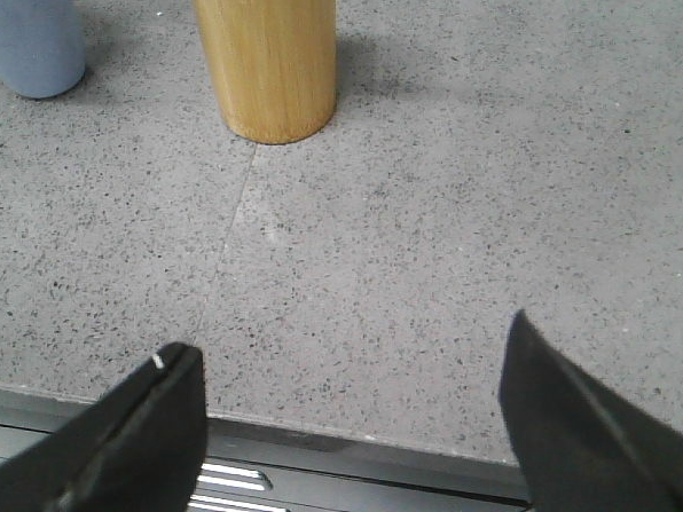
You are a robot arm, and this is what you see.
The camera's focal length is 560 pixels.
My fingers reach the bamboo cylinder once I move 4.2 cm to the left, 7.0 cm up and 20.9 cm forward.
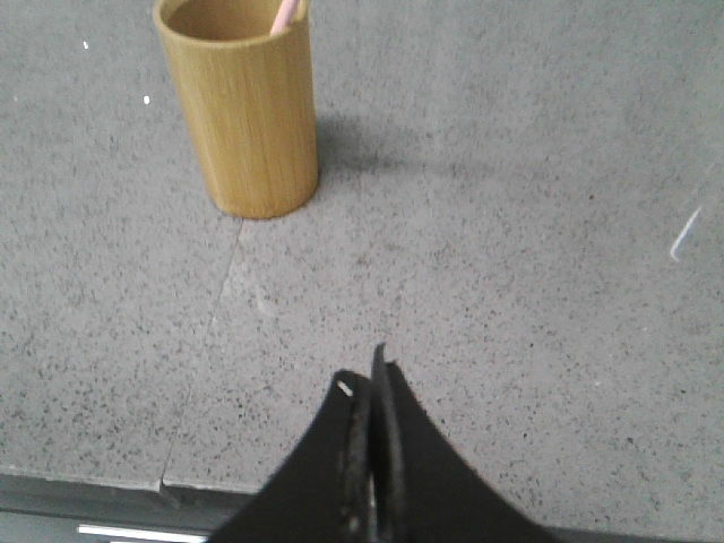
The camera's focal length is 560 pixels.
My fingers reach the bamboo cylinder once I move 6.5 cm to the left, 5.6 cm up and 20.9 cm forward.
